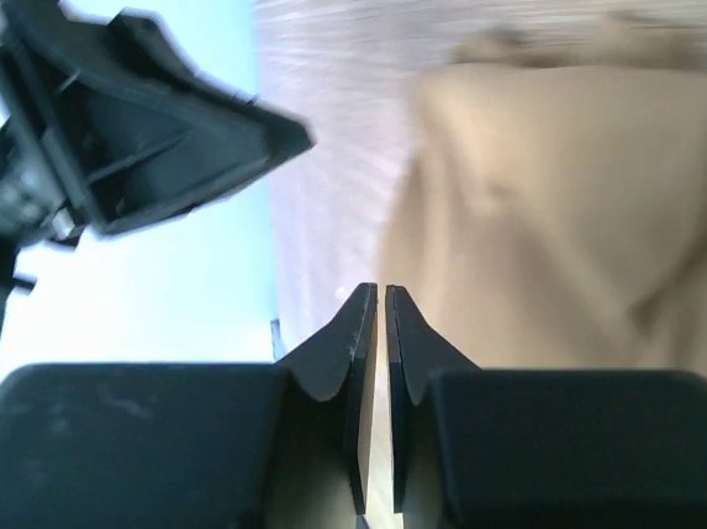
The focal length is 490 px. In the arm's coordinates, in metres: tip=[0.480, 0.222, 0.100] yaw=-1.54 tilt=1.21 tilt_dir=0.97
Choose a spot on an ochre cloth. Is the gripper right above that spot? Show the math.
Ochre cloth: pixel (579, 221)
Going straight down, the gripper lands at: (530, 263)
Gap right in the picture ≈ 0.016 m
Gap up in the picture ≈ 0.020 m
Picture right, in the arm's axes = (cos(yaw), sin(yaw)) = (cos(-1.54), sin(-1.54)) = (0.031, -1.000)
Picture up, in the arm's axes = (-sin(yaw), cos(yaw)) = (1.000, 0.031)
Move = gap right * picture right + gap up * picture up = 0.016 * (0.031, -1.000) + 0.020 * (1.000, 0.031) = (0.020, -0.015) m
New position = tip + move = (0.480, 0.222) + (0.020, -0.015) = (0.500, 0.207) m
Length of the move = sqrt(0.020^2 + (-0.015)^2) = 0.025 m
Lined up (within 0.02 m)? 0.025 >= 0.02, so no
